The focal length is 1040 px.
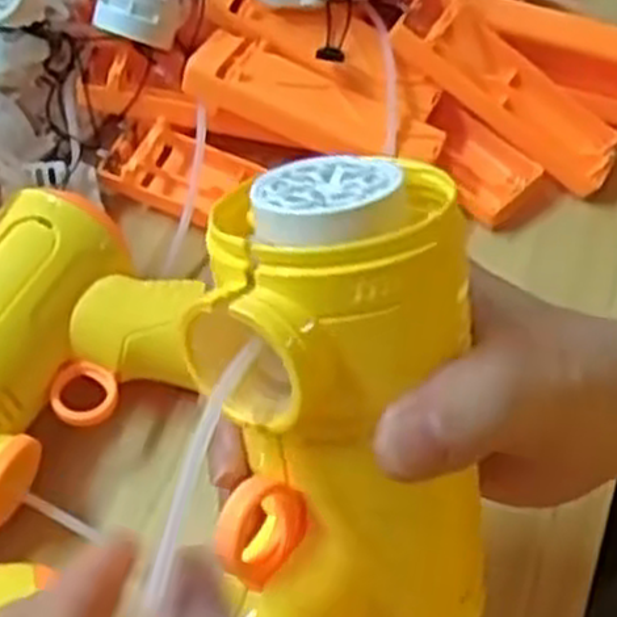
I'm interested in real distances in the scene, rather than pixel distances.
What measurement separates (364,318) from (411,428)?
2.6cm

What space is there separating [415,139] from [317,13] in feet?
0.221

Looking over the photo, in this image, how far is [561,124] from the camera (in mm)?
452

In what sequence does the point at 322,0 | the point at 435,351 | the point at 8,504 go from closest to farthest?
1. the point at 435,351
2. the point at 8,504
3. the point at 322,0

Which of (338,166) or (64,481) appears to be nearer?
(338,166)

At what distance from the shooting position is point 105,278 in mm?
384

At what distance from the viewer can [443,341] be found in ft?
0.764

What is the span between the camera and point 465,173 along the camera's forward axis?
0.449 metres

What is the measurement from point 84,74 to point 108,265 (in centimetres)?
10.3

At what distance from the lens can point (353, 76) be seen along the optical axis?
437mm

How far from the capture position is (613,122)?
46.3 centimetres

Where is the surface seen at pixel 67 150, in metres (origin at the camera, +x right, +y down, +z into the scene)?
(-0.105, -0.069, 0.451)

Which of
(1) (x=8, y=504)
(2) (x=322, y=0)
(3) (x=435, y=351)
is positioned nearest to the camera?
(3) (x=435, y=351)

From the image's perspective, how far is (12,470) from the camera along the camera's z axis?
35.5 cm

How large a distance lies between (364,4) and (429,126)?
6.2 cm

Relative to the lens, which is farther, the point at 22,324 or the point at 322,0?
the point at 322,0

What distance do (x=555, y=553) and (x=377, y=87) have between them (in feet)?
0.667

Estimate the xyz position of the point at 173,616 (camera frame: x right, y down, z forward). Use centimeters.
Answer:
(-2.6, 5.9, 19.6)

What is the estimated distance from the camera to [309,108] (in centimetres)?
42.5

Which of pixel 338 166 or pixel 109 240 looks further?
pixel 109 240

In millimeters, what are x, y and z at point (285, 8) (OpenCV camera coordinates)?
(-10, -124, 433)

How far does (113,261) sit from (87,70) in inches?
4.50

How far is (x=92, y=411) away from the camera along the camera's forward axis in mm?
369
